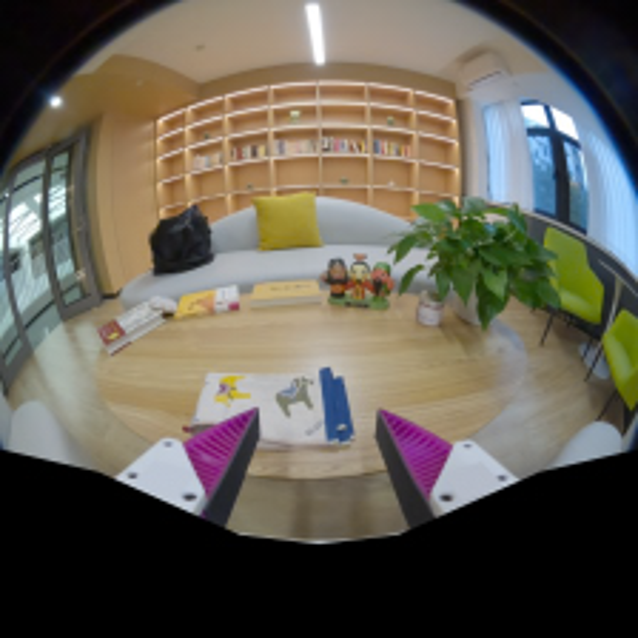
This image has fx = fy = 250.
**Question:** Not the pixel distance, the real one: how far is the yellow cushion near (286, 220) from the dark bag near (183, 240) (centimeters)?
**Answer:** 64.5 cm

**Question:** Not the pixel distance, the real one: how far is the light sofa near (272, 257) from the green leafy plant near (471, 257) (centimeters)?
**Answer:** 109.0 cm

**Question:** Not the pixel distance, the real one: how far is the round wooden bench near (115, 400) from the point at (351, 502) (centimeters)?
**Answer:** 71.8 cm

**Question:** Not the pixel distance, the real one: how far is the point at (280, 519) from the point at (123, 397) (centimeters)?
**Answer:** 57.5 cm

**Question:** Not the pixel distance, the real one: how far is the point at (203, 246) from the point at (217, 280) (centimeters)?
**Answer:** 35.7 cm

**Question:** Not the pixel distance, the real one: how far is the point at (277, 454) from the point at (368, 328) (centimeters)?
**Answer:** 37.7 cm

